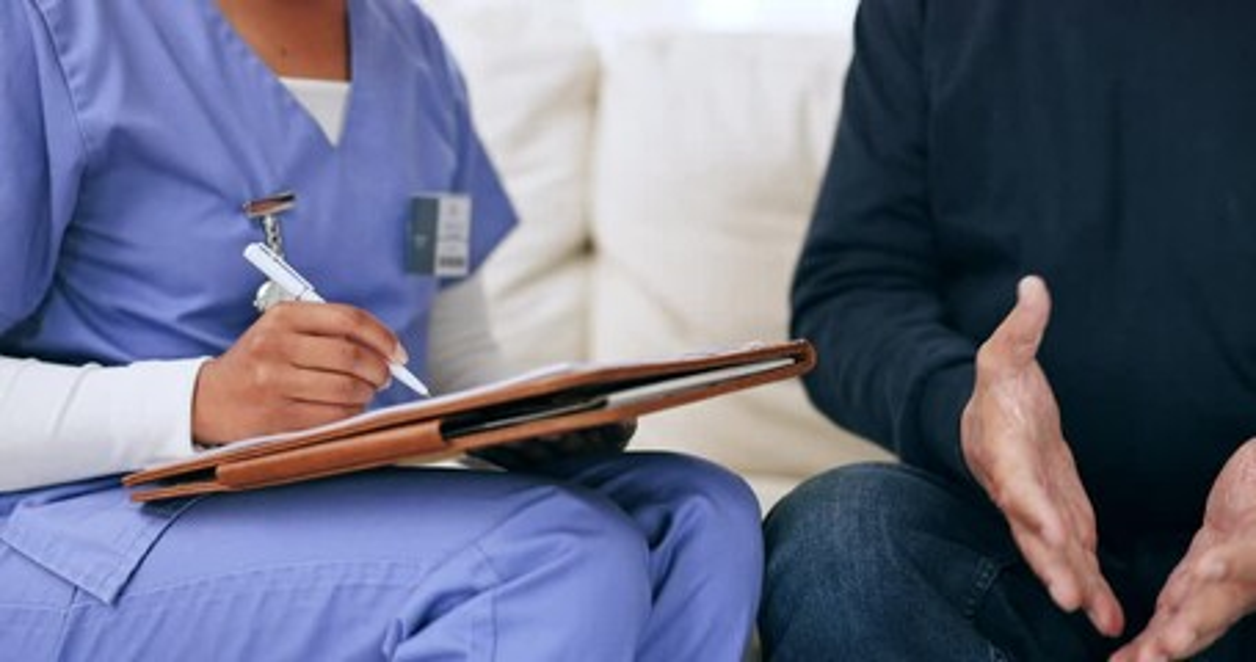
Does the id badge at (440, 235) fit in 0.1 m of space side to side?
Yes.

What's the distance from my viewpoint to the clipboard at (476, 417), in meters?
1.076

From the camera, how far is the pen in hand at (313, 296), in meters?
1.225

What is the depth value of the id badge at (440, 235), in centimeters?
136.7

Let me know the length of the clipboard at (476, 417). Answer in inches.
12.0

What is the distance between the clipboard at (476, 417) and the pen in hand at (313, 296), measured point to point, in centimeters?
18.2

